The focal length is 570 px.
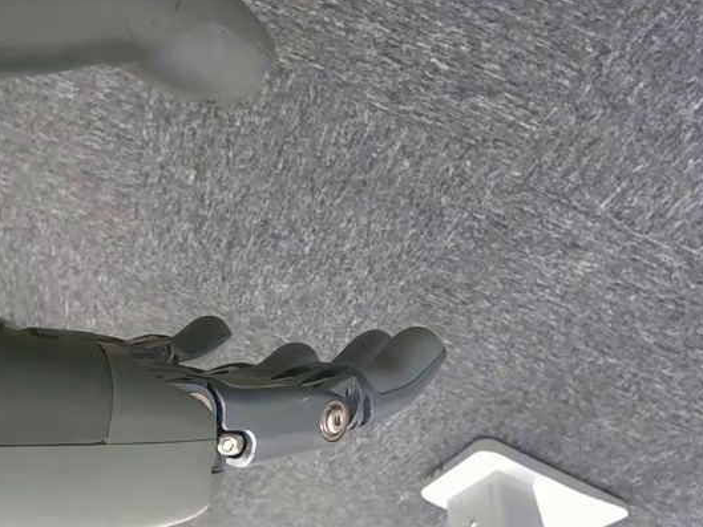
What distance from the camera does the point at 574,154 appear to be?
2.146ft

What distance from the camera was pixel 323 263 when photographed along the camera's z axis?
83.9cm

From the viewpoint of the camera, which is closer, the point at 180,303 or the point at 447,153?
the point at 447,153

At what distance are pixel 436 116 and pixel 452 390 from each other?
491 mm

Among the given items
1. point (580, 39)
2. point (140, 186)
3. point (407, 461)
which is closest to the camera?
point (580, 39)

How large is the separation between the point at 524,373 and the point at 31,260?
0.878m

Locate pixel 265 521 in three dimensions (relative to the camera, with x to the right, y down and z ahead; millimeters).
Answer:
(-236, 704, 1521)

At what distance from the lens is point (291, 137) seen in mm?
710

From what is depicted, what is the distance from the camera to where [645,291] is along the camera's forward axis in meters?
0.754

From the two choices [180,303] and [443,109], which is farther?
[180,303]

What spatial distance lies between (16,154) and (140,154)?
0.744 ft

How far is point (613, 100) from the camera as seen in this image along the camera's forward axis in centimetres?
60.9

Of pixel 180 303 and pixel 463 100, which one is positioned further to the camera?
pixel 180 303

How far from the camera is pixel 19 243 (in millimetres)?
977

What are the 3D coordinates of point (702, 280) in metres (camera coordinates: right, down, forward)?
(0.410, 0.021, 0.727)

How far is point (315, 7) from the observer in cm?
60.2

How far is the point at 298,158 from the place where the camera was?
0.729m

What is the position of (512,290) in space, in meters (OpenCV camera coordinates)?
(0.211, 0.036, 0.796)

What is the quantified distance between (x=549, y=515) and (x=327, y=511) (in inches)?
20.98

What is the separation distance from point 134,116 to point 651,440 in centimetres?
90.6

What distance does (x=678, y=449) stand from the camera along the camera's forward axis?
93.6 cm

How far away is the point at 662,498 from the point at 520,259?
57.6 cm

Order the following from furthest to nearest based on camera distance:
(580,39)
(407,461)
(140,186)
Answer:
1. (407,461)
2. (140,186)
3. (580,39)
